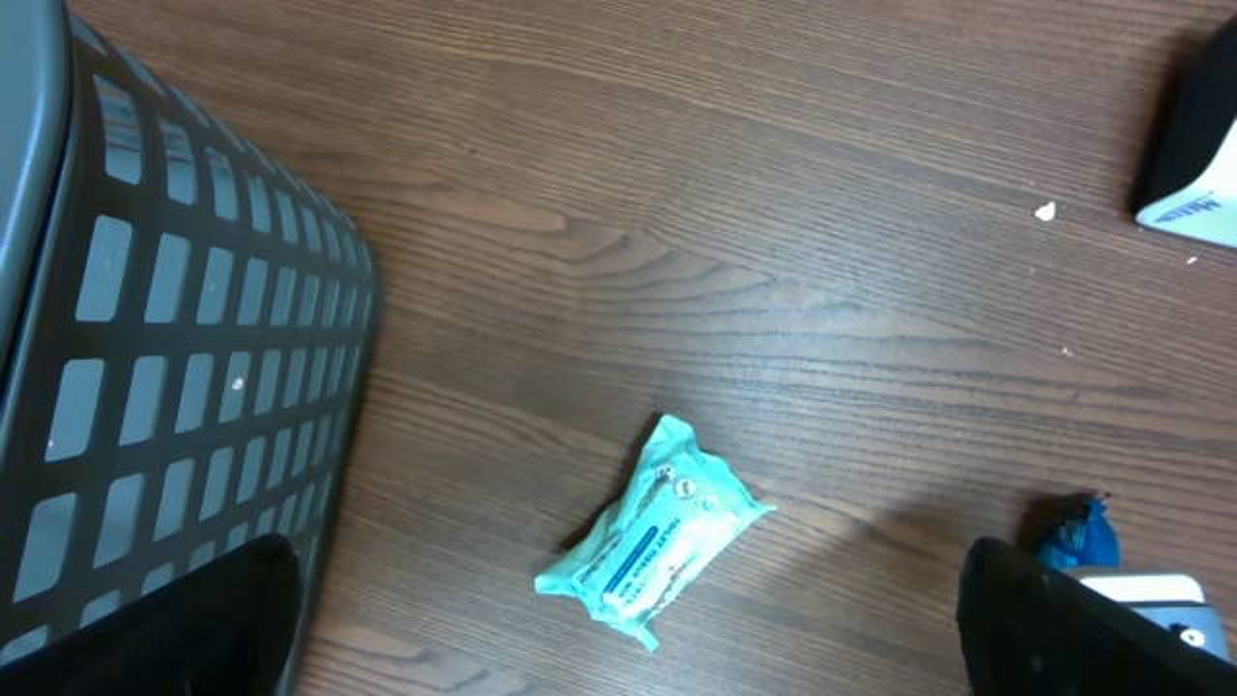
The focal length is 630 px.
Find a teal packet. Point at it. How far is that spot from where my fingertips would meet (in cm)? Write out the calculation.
Where the fingertips would meet: pixel (615, 572), depth ~ 9.5 cm
Teal packet: pixel (685, 509), depth ~ 35.6 cm
Forward = object depth - fingertip depth = 35.6 - 9.5 = 26.1 cm
Right of the fingertips ~ 3.7 cm
Down from the fingertips ~ 5.7 cm
Total distance = sqrt(forward**2 + right**2 + down**2) = sqrt(26.1**2 + 3.7**2 + 5.7**2) = 27.0 cm
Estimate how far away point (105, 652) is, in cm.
6.1
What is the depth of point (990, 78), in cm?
38.0
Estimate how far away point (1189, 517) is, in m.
0.38
